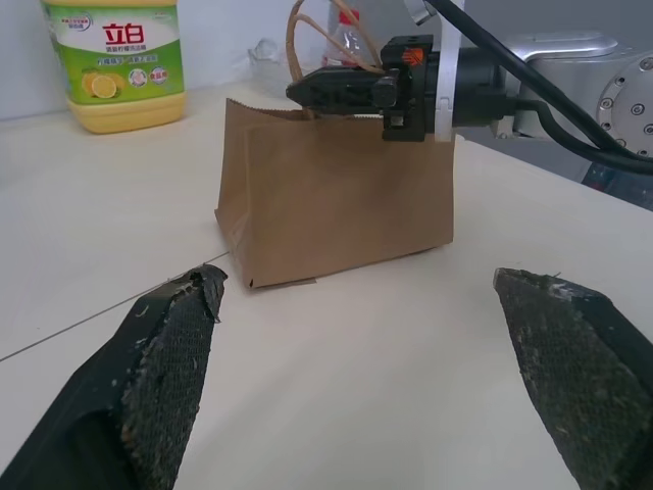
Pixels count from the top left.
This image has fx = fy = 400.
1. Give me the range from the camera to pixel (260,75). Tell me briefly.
Close to 67.9 cm.
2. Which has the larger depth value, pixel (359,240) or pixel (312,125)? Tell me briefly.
Looks like pixel (359,240).
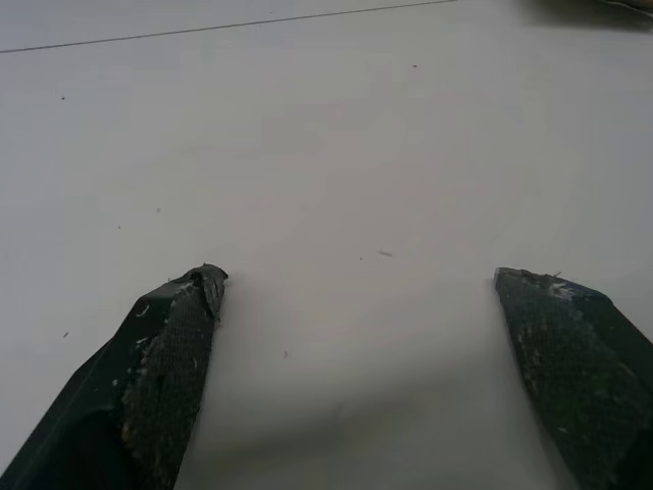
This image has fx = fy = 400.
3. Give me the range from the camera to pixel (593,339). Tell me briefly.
Close to 6.6 cm.
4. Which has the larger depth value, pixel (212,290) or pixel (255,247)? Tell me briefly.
Looks like pixel (255,247).
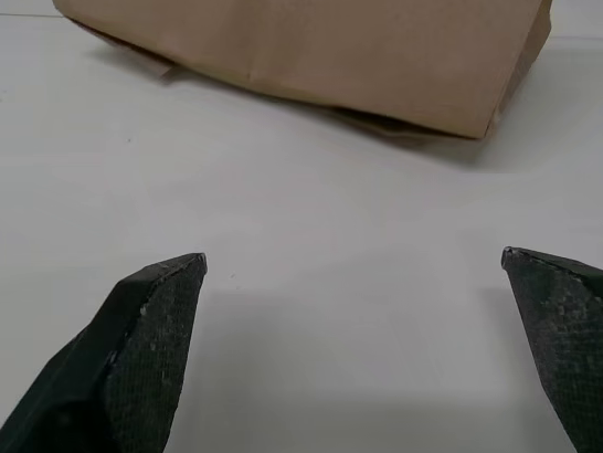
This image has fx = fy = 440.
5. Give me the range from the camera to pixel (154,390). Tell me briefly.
Close to 7.2 cm.
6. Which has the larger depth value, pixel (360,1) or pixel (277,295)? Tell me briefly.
Looks like pixel (360,1).
